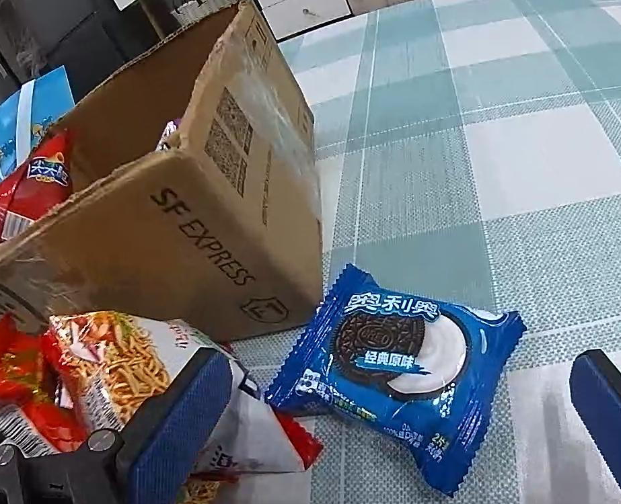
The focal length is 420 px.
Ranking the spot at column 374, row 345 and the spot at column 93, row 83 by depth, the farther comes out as the spot at column 93, row 83.
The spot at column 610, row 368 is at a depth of 8.0 centimeters.
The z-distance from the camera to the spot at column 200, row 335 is 15.3 centimeters.
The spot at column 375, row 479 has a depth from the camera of 12.9 centimeters.
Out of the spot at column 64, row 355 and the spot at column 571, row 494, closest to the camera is the spot at column 571, row 494.
